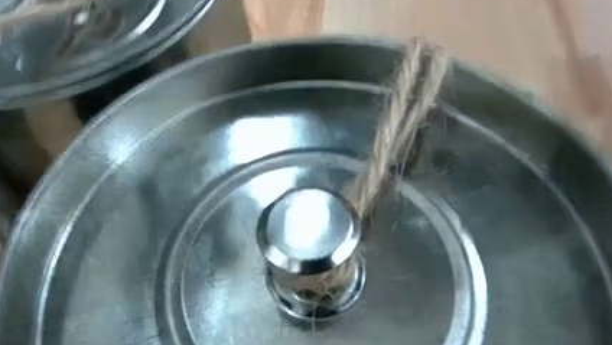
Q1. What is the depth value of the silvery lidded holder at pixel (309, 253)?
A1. 0.076 m

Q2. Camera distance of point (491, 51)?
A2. 0.198 m

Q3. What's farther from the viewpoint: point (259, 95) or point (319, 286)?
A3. point (259, 95)

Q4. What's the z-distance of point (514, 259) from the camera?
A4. 0.092 m

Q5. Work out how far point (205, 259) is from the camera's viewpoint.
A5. 0.095 m

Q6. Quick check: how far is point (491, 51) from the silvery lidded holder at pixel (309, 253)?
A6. 0.156 m

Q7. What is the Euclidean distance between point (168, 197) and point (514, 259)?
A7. 0.072 m

